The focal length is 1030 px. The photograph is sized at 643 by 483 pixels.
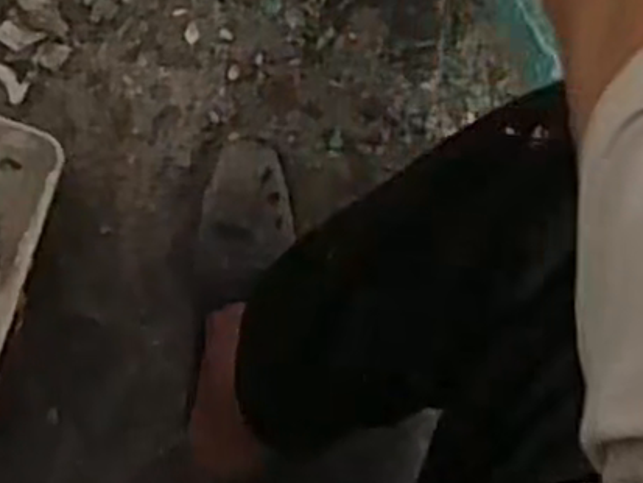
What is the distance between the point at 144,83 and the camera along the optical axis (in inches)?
33.38

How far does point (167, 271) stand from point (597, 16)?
53.1 cm

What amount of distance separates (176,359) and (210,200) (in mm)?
134

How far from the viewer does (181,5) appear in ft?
2.808

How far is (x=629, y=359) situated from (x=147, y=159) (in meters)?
0.600

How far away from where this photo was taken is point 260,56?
879 mm

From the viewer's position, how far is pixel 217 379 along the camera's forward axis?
77.3 cm

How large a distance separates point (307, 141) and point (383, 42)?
0.358ft

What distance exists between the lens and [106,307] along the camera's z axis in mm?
823

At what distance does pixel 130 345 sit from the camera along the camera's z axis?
82.6cm

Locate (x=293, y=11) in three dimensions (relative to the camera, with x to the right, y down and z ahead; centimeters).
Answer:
(-2.5, -19.6, 88.2)

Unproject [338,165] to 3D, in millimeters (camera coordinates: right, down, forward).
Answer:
(13, -65, 888)

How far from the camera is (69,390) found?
0.819 meters

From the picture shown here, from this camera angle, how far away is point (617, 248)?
12.49 inches

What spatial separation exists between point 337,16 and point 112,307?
1.031 feet

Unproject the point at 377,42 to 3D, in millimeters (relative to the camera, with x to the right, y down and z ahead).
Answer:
(47, -171, 900)

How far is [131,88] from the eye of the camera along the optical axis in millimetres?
844

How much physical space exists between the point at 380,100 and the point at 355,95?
0.073 ft
